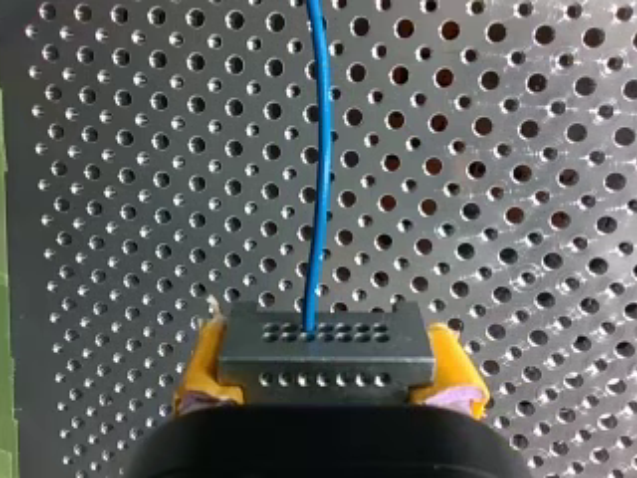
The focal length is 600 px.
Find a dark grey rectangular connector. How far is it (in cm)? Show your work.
Location: (357, 363)
Edge pixels: (221, 353), (430, 353)
Apparent span = 430 − 221 = 209 px
Actual span ≈ 4.2 cm
Distance from the camera = focal length × actual span / apparent span = 600 × 4.2 / 209 = 12.1 cm
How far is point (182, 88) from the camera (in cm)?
30.2
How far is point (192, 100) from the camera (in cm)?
30.4
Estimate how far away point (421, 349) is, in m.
0.12
